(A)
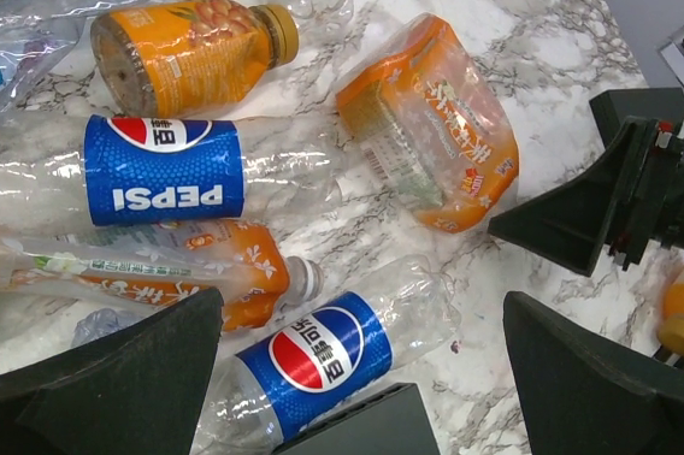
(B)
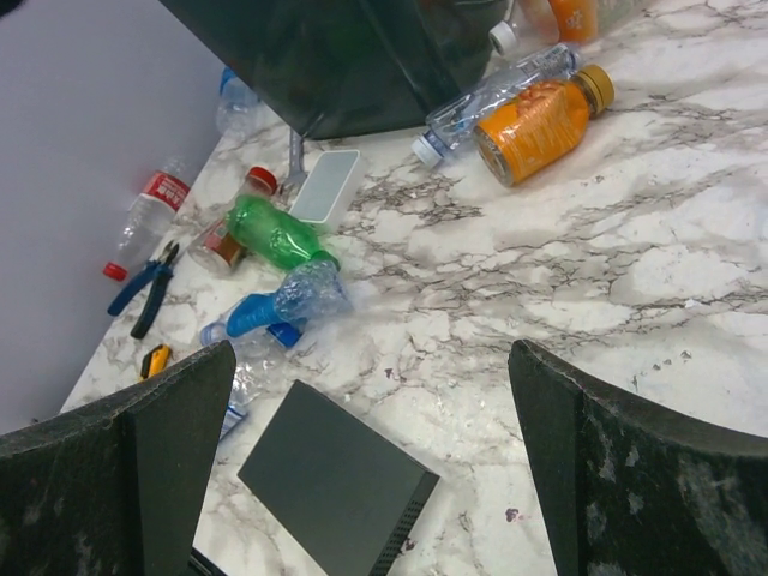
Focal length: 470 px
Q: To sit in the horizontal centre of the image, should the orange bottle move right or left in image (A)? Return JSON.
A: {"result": "right"}
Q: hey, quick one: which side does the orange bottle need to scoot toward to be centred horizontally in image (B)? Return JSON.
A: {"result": "left"}
